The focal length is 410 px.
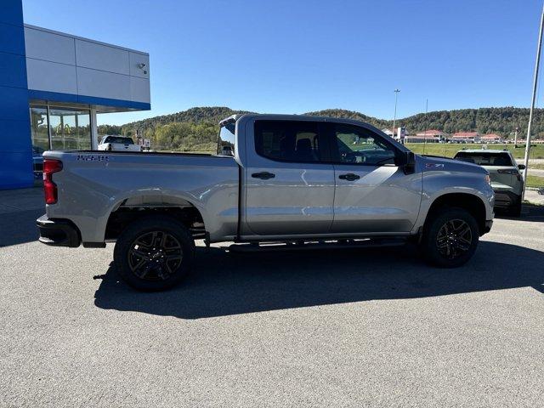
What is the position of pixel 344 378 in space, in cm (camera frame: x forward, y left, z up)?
(293, -52, -126)

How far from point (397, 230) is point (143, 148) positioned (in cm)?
3120

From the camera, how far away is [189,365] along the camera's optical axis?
3078mm

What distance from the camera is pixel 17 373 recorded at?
293 centimetres

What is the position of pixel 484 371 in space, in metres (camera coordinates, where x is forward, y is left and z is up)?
(3.04, -1.59, -1.26)

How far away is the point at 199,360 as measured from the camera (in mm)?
3148

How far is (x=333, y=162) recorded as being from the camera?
509 centimetres

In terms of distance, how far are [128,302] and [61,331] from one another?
0.79 m

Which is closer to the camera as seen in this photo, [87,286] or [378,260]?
[87,286]

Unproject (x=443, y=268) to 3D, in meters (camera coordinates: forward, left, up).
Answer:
(5.60, -2.36, -0.88)

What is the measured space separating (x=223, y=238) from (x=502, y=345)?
301cm

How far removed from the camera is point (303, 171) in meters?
4.90

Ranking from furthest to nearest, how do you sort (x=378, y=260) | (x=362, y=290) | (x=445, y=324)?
1. (x=378, y=260)
2. (x=362, y=290)
3. (x=445, y=324)

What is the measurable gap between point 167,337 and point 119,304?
0.99 meters

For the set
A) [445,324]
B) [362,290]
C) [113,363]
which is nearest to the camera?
[113,363]

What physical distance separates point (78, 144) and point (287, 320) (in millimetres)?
19671

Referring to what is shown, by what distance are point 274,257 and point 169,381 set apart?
3.30 metres

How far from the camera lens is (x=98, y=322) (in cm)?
380

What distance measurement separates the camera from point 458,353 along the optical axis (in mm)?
3311

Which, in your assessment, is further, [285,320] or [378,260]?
[378,260]

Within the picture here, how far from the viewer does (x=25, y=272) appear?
5.20 meters

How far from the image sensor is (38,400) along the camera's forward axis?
2.63 meters

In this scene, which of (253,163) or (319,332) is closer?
(319,332)
